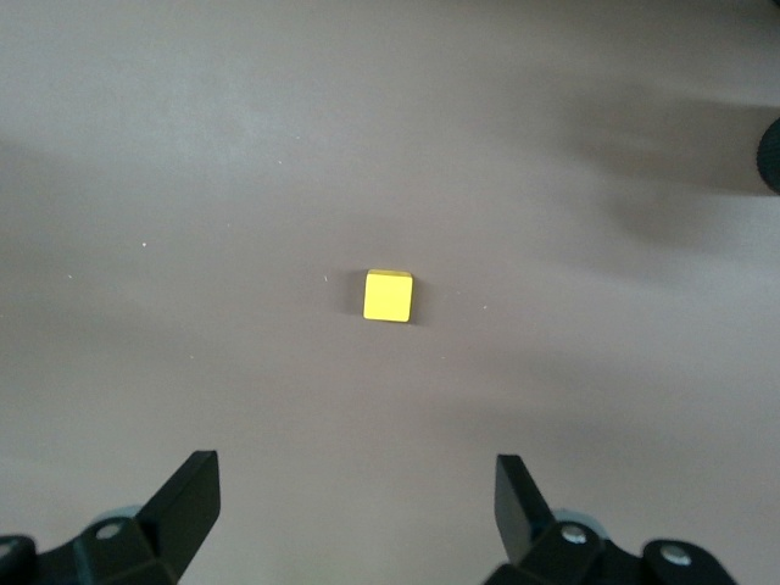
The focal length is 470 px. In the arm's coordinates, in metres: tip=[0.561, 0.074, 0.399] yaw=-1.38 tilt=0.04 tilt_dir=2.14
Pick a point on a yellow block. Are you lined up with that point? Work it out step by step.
Yellow block: pixel (388, 287)
Where the gripper would land: (391, 306)
Error right in the image ≈ -0.004 m
Error up in the image ≈ 0.021 m
Image right, in the arm's axes = (cos(yaw), sin(yaw)) = (cos(-1.38), sin(-1.38)) = (0.190, -0.982)
Image up, in the arm's axes = (-sin(yaw), cos(yaw)) = (0.982, 0.190)
Move = error right × image right + error up × image up = -0.004 × (0.190, -0.982) + 0.021 × (0.982, 0.190) = (0.020, 0.008) m
Goal = tip + move = (0.561, 0.074) + (0.020, 0.008) = (0.581, 0.082) m
Length of the move = √(0.020² + 0.008²) = 0.022 m
Lined up (within 0.02 m)? 0.022 ≥ 0.02, so no
